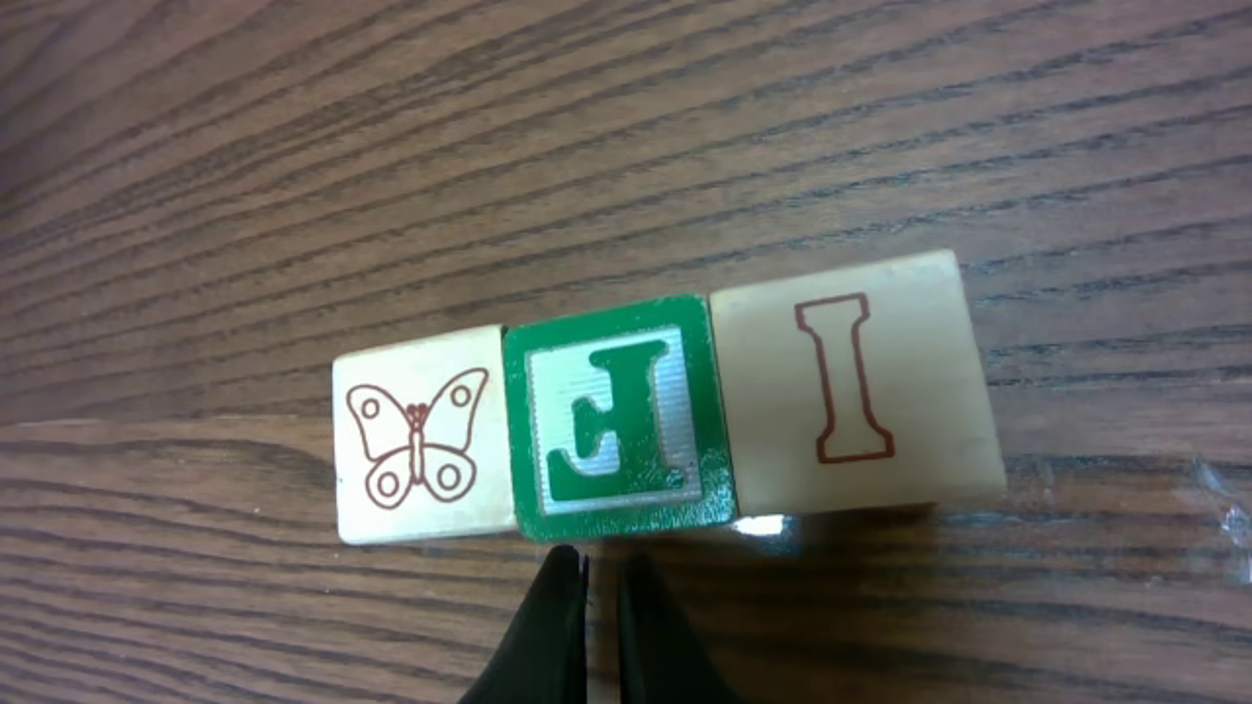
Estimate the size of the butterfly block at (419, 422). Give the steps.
Actual size ≈ 2.9 cm
Opposite edges: (414, 342), (428, 537)
Size in pixels = sqrt((428 - 414)^2 + (537 - 342)^2) = 196 px
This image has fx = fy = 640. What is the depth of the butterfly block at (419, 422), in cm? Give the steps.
Depth = focal length * actual size / size in pixels = 640 * 2.9 / 196 = 9.5 cm
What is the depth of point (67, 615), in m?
0.150
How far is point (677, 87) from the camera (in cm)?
12.2
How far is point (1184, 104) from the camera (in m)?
0.096
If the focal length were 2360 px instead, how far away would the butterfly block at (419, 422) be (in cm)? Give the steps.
Depth = focal length * actual size / size in pixels = 2360 * 2.9 / 196 = 34.9 cm
